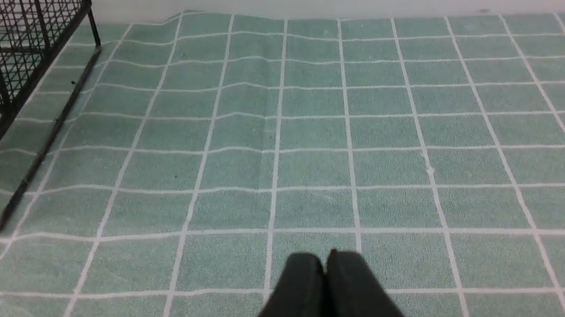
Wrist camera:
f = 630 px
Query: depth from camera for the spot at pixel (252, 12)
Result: 0.564 meters
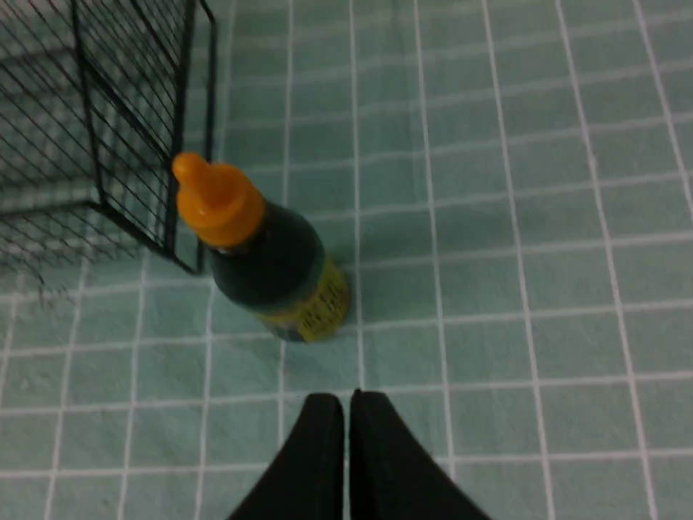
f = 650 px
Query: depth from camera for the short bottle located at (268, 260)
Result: 0.293 meters
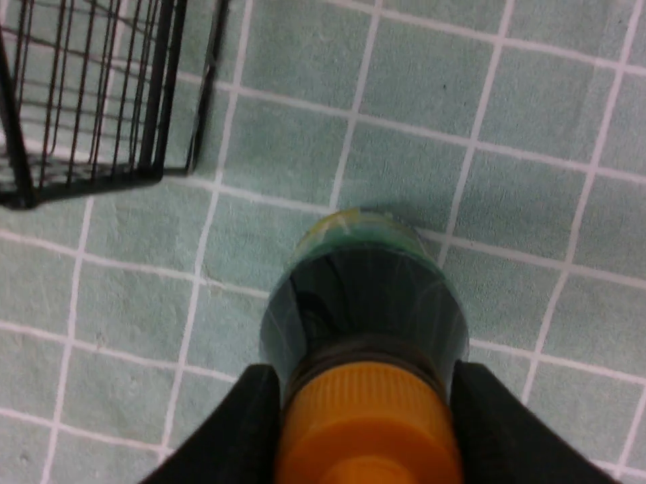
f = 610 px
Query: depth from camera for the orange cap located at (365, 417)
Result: 0.084 meters
